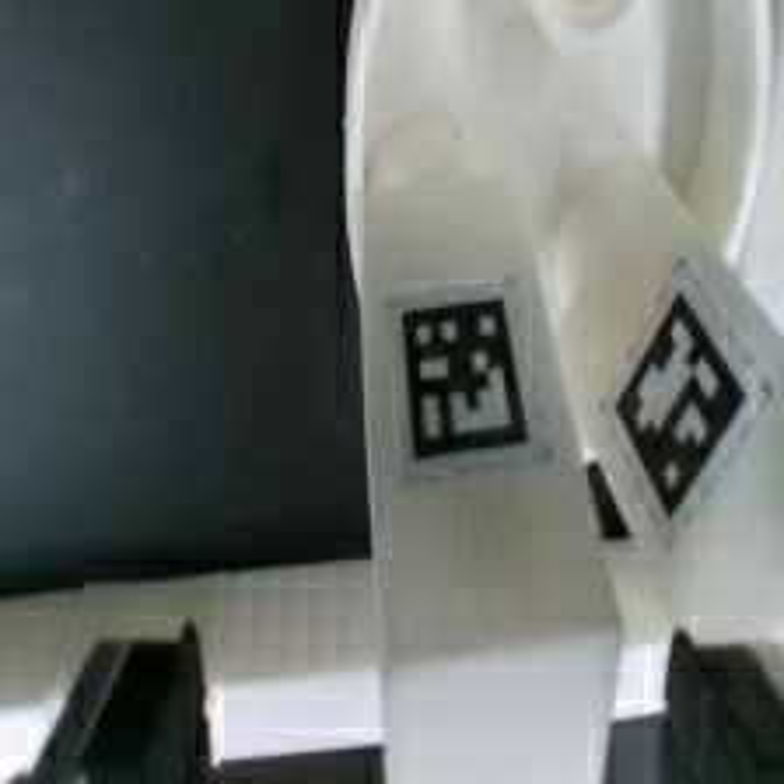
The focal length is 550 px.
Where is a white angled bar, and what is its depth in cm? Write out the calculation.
Position in the image: (498, 617)
Opposite edges: (372, 490), (581, 477)
Apparent size = sqrt((581 - 372)^2 + (490 - 477)^2) = 209 px
True size ≈ 3.5 cm
Depth = focal length * true size / apparent size = 550 * 3.5 / 209 = 9.2 cm
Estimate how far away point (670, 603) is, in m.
0.117
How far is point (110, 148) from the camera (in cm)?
15.1
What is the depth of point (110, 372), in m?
0.171
